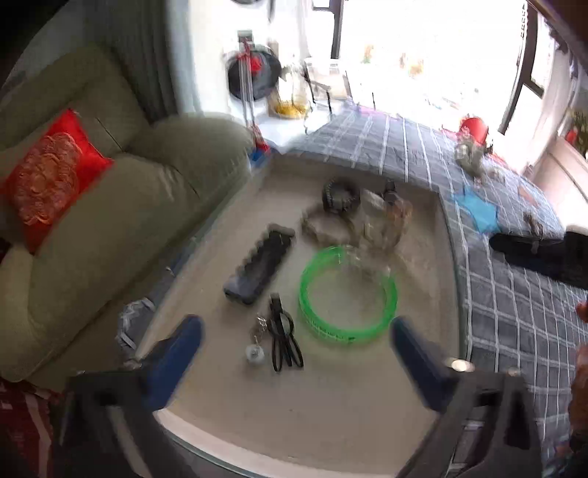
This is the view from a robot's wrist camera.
farther item, the small black clip seen at (x=283, y=338) vs the long black hair clip seen at (x=259, y=268): The long black hair clip.
the long black hair clip seen at (x=259, y=268) est. width: 1 inch.
